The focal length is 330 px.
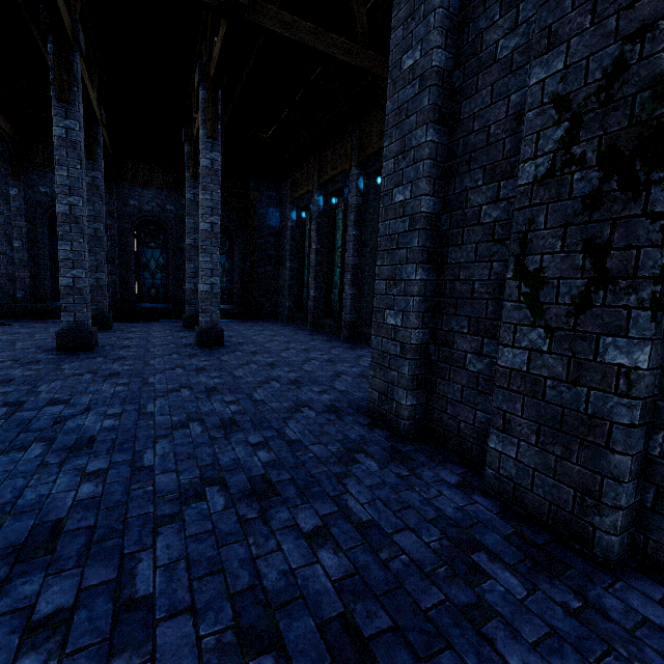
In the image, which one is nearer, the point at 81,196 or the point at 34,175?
the point at 81,196

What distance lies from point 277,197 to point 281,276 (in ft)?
13.5

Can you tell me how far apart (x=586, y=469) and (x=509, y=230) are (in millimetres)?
2046

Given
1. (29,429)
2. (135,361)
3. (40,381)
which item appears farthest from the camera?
(135,361)

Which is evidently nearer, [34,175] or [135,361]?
[135,361]

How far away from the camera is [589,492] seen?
2.29 m

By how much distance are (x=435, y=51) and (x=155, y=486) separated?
5.06m

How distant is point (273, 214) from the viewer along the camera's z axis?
17.4 meters

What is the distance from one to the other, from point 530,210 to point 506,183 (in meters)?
0.65

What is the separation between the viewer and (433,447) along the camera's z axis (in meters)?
3.82

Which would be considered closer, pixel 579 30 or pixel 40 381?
pixel 579 30

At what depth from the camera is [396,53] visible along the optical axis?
158 inches

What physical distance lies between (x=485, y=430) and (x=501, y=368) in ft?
2.73

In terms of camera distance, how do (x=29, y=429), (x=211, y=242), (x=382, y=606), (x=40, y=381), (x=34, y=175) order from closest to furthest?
1. (x=382, y=606)
2. (x=29, y=429)
3. (x=40, y=381)
4. (x=211, y=242)
5. (x=34, y=175)

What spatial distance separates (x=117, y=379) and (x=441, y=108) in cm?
636

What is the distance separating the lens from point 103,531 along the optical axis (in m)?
2.31

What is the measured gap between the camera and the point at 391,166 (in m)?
4.12

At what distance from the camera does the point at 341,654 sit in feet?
5.26

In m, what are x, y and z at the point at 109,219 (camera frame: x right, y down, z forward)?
(-9.47, -4.79, 14.12)

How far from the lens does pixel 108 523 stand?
239cm

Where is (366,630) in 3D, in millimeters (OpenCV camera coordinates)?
(180, 1549, 1724)

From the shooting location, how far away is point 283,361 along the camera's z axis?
7918 millimetres

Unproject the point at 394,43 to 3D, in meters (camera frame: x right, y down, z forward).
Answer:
(0.76, -3.51, 4.04)
